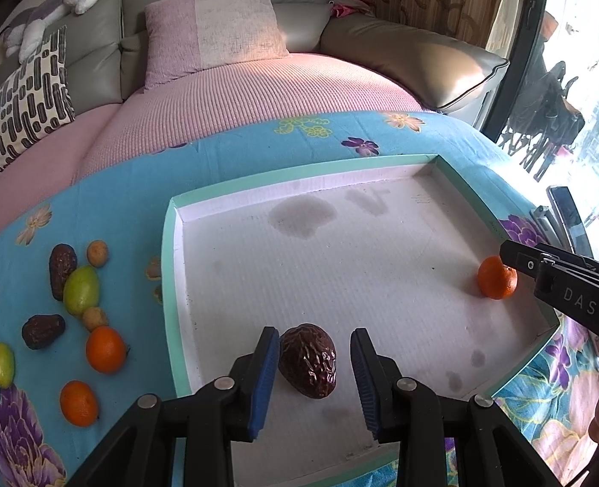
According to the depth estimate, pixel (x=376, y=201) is 0.252 metres from the camera.
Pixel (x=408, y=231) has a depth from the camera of 0.230 metres.
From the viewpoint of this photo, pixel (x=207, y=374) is 0.151 metres away.
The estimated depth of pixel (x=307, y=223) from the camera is 0.232 metres.
